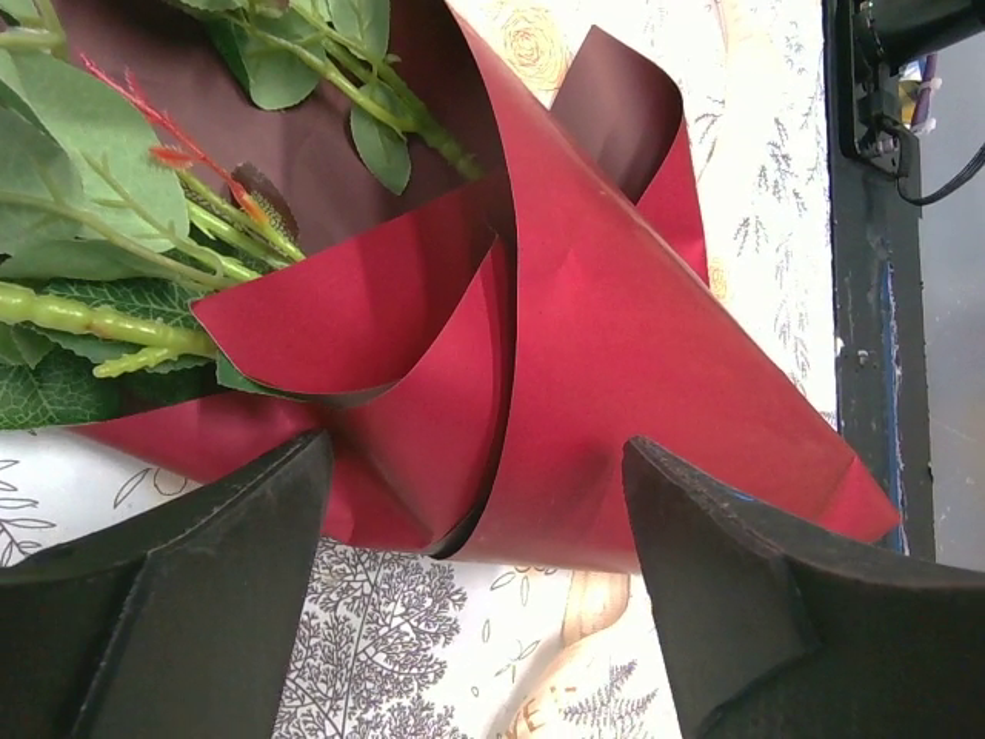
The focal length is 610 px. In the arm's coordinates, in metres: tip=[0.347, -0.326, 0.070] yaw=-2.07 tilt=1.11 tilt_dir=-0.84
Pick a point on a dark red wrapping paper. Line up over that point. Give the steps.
Dark red wrapping paper: at (484, 342)
Spot straight below the gripper: (474, 448)
Error right in the picture ≈ -0.009 m
Error up in the picture ≈ 0.023 m
Picture right, in the arm's axes = (cos(yaw), sin(yaw)) = (cos(-2.07), sin(-2.07)) = (-0.479, -0.878)
Picture up, in the arm's axes = (-sin(yaw), cos(yaw)) = (0.878, -0.479)
Move = error right · picture right + error up · picture up = -0.009 · (-0.479, -0.878) + 0.023 · (0.878, -0.479) = (0.025, -0.003) m
Target = tip + move = (0.347, -0.326) + (0.025, -0.003) = (0.372, -0.329) m
Length of the move = √(0.025² + (-0.003)²) = 0.025 m
Lined up before moving (within 0.02 m)? 0.025 ≥ 0.02, so no
